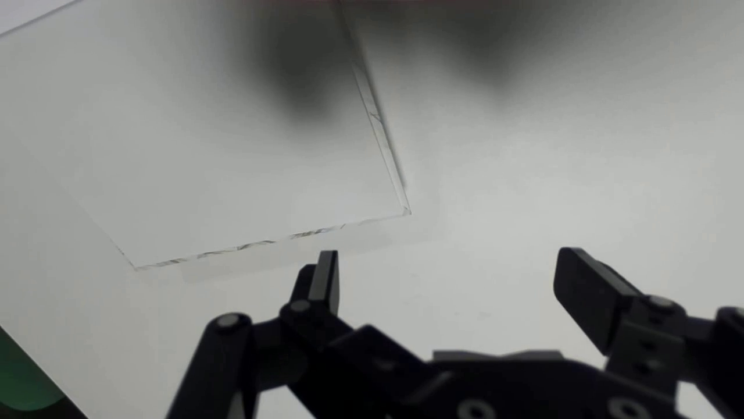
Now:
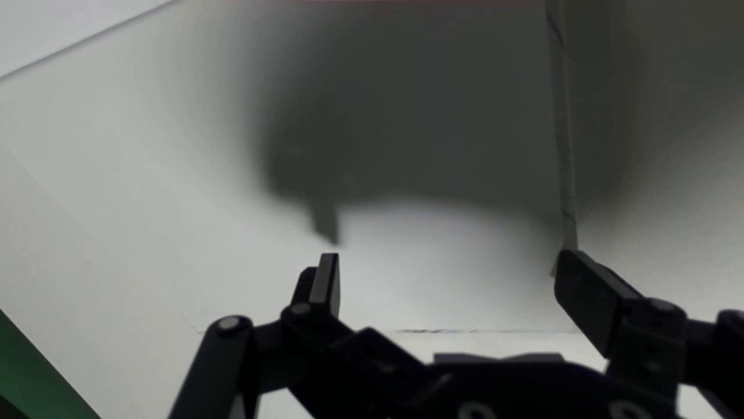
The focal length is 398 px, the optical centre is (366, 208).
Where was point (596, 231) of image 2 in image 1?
[410, 131]
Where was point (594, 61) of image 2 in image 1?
[381, 18]
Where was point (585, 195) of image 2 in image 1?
[398, 107]
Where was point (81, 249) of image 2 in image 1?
[39, 203]
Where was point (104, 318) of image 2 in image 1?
[60, 271]
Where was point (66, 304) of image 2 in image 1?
[23, 262]
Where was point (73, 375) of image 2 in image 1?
[28, 342]
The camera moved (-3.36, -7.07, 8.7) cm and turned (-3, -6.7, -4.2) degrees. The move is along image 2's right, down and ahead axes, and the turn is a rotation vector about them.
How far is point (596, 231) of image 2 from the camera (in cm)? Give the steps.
In image 1: (410, 131)
Lens distortion: small
Corrected for the turn = (410, 131) rotated by (3, 6.7, 4.2) degrees = (465, 113)
Disparity in x = 465 - 596 = -131 px
Pixels from centre = 465 - 366 = 99 px
Depth = (focal length * move right - pixels from centre * move ahead) / disparity = (398 * (-3.36) - 99 * 8.7) / (-131) = (-1337.28 - 861.3) / (-131) = -2198.58 / (-131) = 16.8 cm
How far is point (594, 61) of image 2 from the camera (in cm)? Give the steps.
In image 1: (381, 18)
Lens distortion: small
Corrected for the turn = (381, 18) rotated by (3, 6.7, 4.2) degrees = (444, -8)
Disparity in x = 444 - 594 = -150 px
Pixels from centre = 444 - 366 = 78 px
Depth = (focal length * move right - pixels from centre * move ahead) / disparity = (398 * (-3.36) - 78 * 8.7) / (-150) = (-1337.28 - 678.6) / (-150) = -2015.88 / (-150) = 13.4 cm
